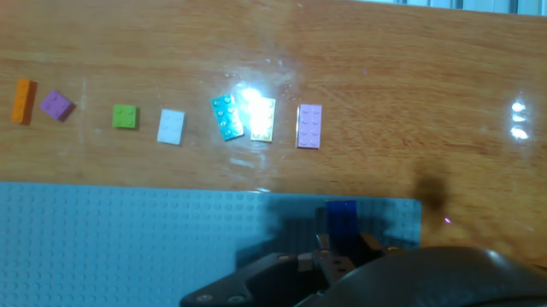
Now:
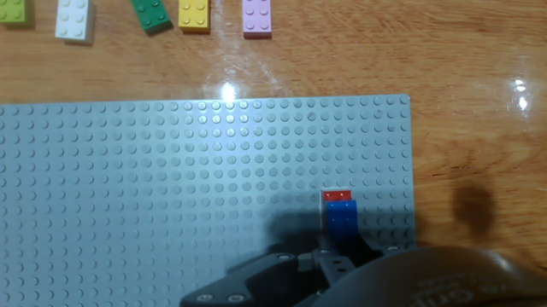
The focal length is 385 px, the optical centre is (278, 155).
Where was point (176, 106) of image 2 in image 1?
[241, 196]
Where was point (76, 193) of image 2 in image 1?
[161, 257]
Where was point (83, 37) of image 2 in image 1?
[178, 143]
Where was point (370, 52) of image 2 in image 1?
[393, 164]
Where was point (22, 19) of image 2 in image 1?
[133, 125]
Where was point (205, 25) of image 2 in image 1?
[270, 139]
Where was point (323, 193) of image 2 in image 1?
hidden
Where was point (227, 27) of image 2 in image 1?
[285, 138]
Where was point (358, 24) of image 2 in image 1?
[386, 142]
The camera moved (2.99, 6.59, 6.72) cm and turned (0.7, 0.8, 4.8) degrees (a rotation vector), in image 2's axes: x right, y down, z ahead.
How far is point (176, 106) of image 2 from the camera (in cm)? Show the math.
In image 1: (241, 196)
Lens distortion: small
Without the rotation = (241, 196) rotated by (-0.7, -0.8, -4.8) degrees = (239, 204)
Parallax in y = 204 - 106 = 98 px
Pixels from centre = 204 - 155 = 49 px
Depth = (focal length * move down - pixels from centre * move ahead) / parallax = (385 * 6.59 - 49 * 6.72) / 98 = (2537.15 - 329.28) / 98 = 2207.87 / 98 = 22.5 cm
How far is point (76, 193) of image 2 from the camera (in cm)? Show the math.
In image 1: (161, 257)
Lens distortion: small
Without the rotation = (161, 257) rotated by (-0.7, -0.8, -4.8) degrees = (164, 272)
Parallax in x = 164 - 76 = 88 px
Pixels from centre = 164 - 278 = -114 px
Depth = (focal length * move right - pixels from centre * move ahead) / parallax = (385 * 2.99 - (-114) * 6.72) / 88 = (1151.15 - (-766.08)) / 88 = 1917.23 / 88 = 21.8 cm
